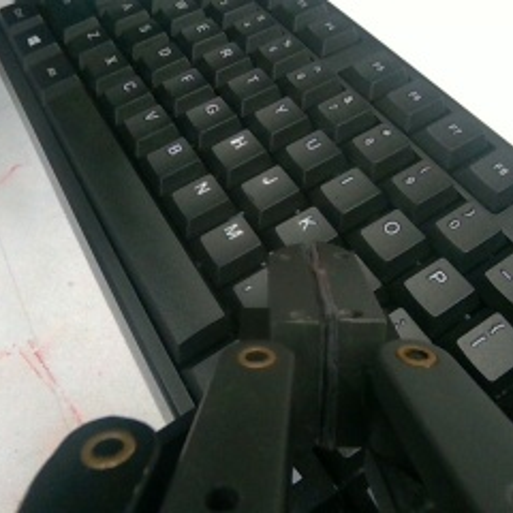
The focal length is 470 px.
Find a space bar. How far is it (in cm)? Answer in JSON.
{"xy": [187, 315], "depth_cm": 12.2}
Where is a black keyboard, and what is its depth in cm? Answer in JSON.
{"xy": [246, 135], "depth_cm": 15.0}
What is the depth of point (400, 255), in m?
0.124
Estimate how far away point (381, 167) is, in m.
0.141
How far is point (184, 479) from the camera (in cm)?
4.8
